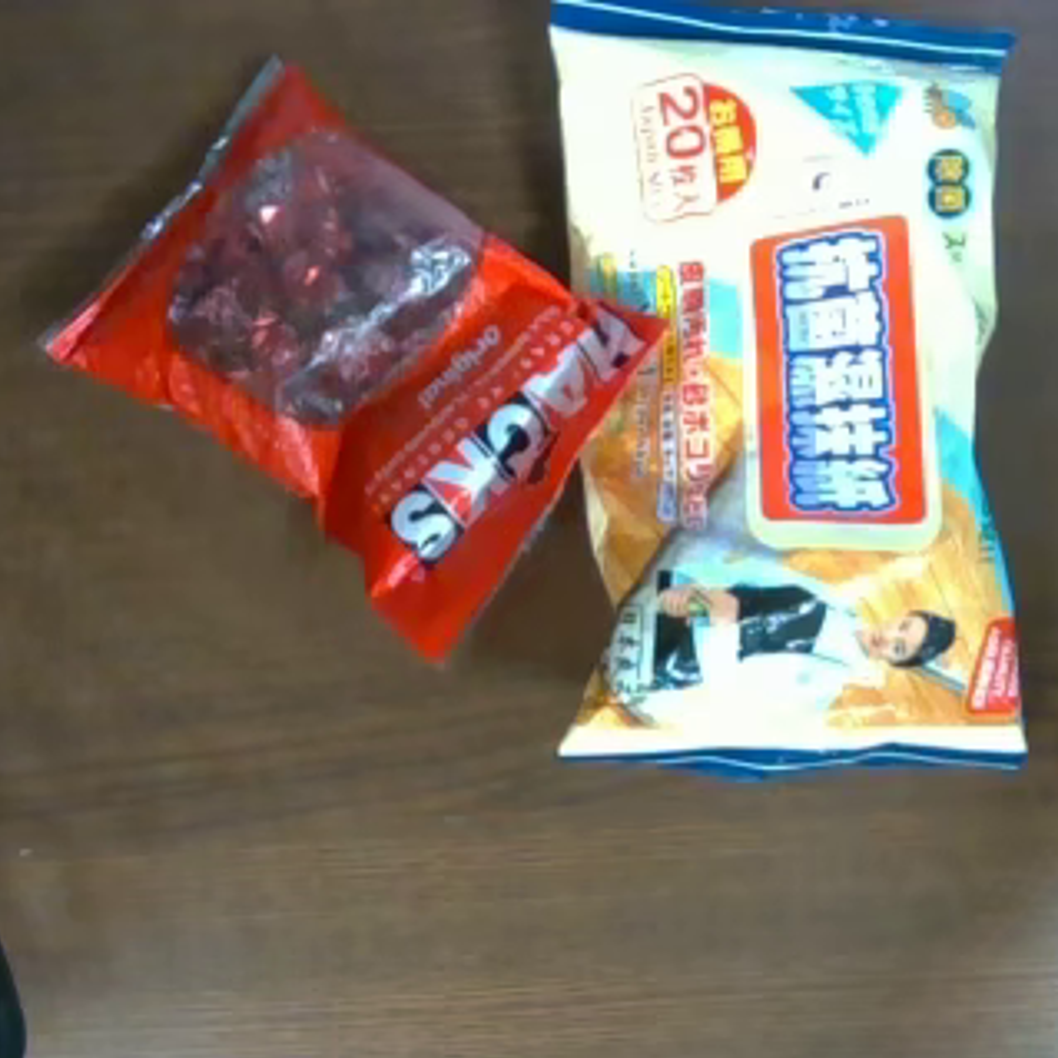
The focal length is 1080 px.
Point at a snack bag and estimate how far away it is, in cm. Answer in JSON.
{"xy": [320, 313], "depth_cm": 30.0}
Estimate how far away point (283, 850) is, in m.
0.336
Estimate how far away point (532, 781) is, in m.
0.334
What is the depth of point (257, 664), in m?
0.336
